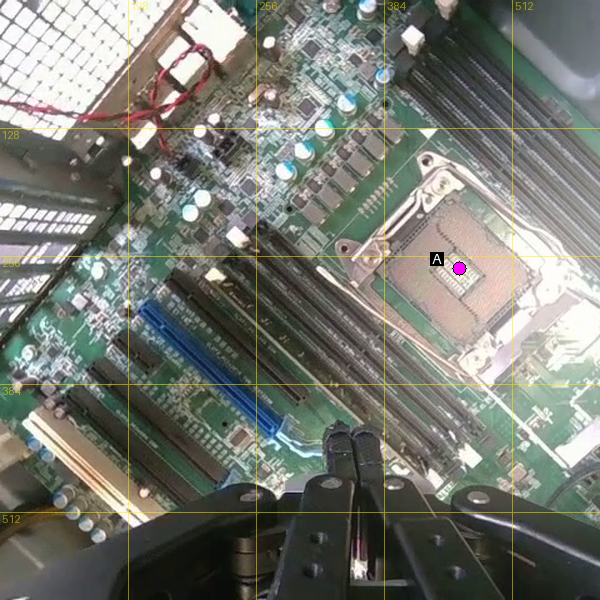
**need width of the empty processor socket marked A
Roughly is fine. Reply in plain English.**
Just about 6 centimeters.

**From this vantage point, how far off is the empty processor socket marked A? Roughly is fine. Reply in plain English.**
Maybe 23 centimeters.

